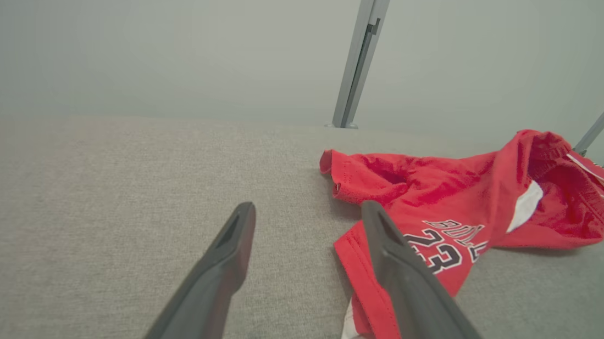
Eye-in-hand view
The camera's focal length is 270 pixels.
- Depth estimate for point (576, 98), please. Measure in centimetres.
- Somewhere near 84.9 cm.
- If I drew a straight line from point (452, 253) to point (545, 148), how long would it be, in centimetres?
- Roughly 19.5 cm in a straight line.
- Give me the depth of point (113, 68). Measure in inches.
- Around 22.5 in.
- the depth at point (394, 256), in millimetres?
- 74 mm from the camera.
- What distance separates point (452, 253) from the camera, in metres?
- That's 0.162 m.
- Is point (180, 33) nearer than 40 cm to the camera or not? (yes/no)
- No
